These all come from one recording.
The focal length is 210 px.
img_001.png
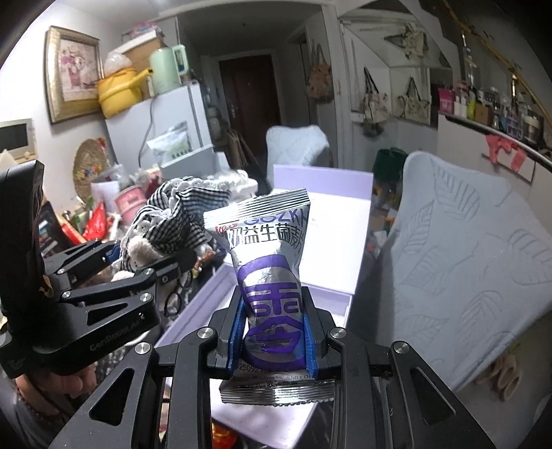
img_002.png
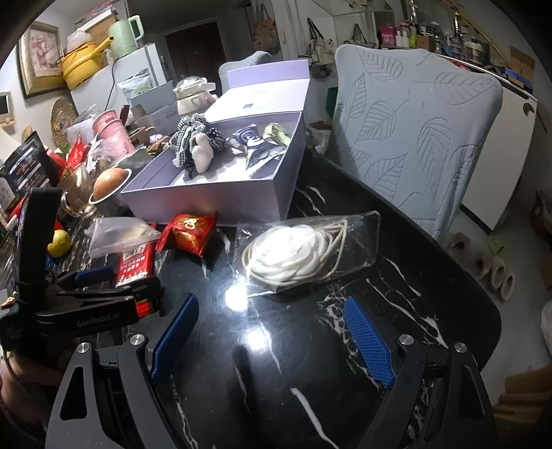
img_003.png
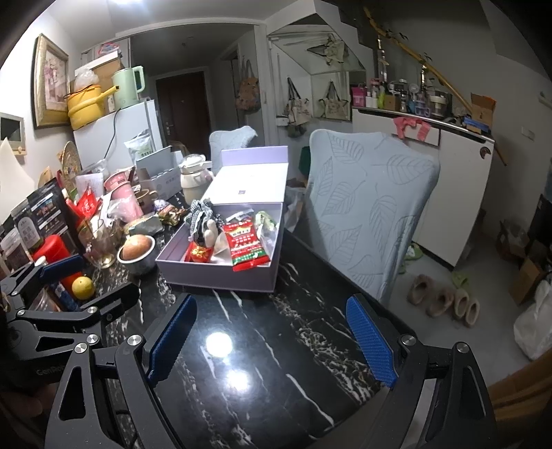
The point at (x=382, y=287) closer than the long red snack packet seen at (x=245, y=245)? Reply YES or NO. NO.
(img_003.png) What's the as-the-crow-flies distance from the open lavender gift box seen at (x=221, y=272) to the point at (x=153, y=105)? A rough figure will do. 110 cm.
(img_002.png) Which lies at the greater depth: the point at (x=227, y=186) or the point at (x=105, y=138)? The point at (x=105, y=138).
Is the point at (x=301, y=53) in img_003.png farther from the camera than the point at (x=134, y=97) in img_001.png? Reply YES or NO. YES.
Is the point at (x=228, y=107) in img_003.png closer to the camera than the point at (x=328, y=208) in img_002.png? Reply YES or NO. NO.
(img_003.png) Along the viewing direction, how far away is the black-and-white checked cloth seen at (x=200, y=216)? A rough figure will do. 44 cm.
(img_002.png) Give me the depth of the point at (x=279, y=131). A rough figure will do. 32 cm.
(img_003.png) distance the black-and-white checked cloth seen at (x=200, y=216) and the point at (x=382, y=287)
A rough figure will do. 50 cm.
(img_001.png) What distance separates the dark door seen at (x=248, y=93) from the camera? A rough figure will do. 307 cm.
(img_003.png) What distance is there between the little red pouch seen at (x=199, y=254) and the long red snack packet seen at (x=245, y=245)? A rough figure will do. 11 cm.
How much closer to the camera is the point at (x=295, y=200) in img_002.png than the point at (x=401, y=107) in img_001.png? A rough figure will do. 130 cm.
